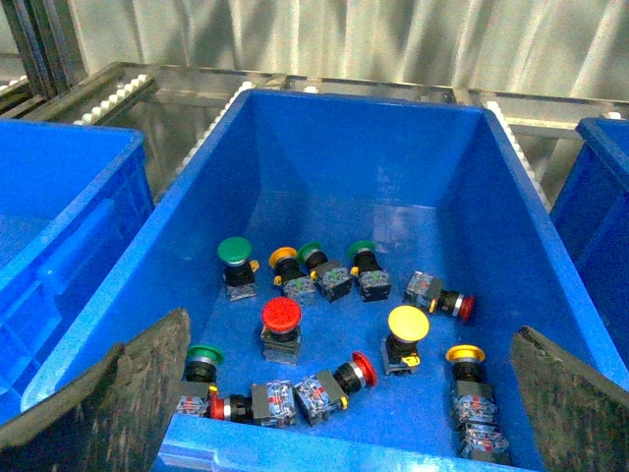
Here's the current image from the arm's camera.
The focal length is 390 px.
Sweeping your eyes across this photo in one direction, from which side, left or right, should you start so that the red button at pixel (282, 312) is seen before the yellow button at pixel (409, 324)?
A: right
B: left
B
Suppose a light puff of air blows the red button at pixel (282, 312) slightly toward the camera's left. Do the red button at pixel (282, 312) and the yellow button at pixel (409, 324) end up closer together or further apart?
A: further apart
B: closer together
A
